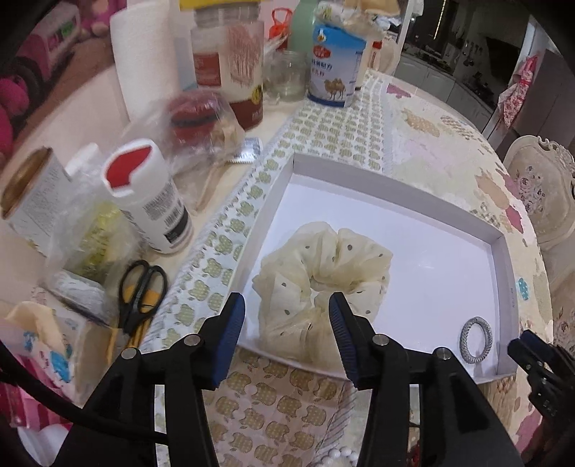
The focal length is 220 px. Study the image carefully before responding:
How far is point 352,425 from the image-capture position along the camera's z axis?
0.439ft

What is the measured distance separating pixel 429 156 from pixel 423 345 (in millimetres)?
335

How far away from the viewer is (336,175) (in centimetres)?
25.1

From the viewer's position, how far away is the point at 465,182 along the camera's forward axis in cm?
30.6

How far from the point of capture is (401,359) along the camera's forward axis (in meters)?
0.064

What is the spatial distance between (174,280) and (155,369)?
0.141 m

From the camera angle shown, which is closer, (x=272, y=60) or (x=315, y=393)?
(x=315, y=393)

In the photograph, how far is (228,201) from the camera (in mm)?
240

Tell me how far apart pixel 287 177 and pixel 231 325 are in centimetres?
19.2

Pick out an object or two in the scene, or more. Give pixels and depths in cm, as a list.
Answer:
- white tray [418,245]: 22.4 cm

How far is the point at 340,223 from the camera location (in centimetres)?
23.2

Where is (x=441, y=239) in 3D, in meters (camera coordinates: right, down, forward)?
(0.195, -0.002, 0.232)

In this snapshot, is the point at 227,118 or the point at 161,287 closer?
the point at 161,287

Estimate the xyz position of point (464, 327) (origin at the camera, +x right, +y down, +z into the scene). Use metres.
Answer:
(0.196, 0.095, 0.172)

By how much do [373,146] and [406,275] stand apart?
22.1cm

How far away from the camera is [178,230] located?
19.0cm

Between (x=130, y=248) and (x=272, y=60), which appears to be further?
(x=272, y=60)

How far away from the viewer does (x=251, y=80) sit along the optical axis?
0.252m
